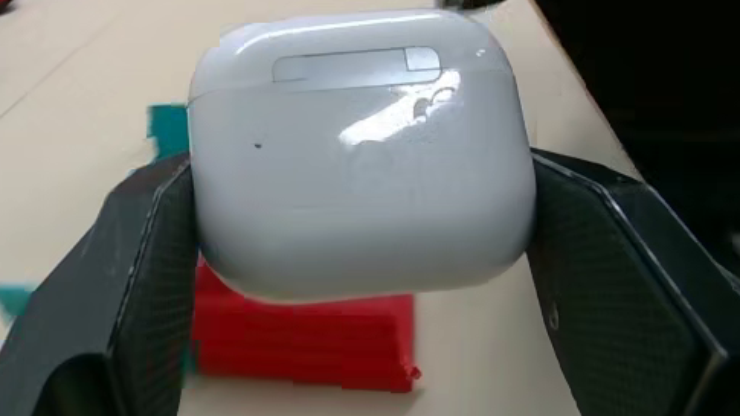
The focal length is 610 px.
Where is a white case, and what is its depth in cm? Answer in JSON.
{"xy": [362, 165], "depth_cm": 8.9}
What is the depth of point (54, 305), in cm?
6.3
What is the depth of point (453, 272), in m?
0.088
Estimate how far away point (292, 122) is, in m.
0.092
